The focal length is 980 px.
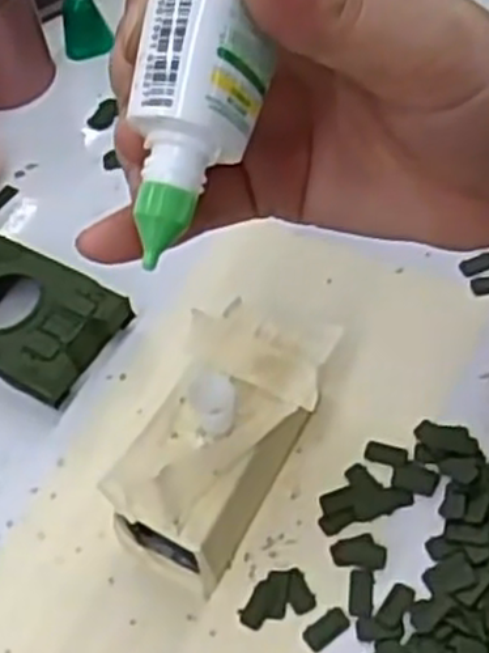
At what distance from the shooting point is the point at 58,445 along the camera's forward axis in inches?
13.83

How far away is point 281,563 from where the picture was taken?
31.8 cm

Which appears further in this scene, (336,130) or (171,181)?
(336,130)

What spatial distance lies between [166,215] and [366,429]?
0.165 meters

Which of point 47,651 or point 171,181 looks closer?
point 171,181

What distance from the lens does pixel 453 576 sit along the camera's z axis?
30.6 cm

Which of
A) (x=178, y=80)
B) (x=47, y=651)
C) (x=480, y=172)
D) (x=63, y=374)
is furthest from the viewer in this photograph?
(x=63, y=374)

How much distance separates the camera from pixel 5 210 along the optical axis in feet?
1.374

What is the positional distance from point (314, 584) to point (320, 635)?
0.015 m

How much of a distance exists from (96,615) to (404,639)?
0.095m

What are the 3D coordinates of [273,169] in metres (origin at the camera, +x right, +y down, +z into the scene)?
(0.008, -0.042, 0.259)

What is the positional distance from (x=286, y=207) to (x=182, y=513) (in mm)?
95

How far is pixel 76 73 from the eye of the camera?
471 mm

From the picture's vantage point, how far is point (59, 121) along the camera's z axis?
0.459 metres

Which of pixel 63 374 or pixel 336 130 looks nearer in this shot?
pixel 336 130

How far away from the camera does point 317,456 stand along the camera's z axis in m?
0.335

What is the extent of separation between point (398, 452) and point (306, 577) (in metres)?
0.052

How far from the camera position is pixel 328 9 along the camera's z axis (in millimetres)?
193

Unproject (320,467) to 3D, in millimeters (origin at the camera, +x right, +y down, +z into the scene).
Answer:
(26, 47, 333)

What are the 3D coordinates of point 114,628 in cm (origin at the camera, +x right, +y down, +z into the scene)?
(-4.0, 9.3, 31.3)

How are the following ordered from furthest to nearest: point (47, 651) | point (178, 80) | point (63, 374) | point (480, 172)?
point (63, 374) > point (47, 651) > point (480, 172) > point (178, 80)

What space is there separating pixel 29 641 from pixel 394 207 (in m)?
0.176

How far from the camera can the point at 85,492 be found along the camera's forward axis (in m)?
0.339
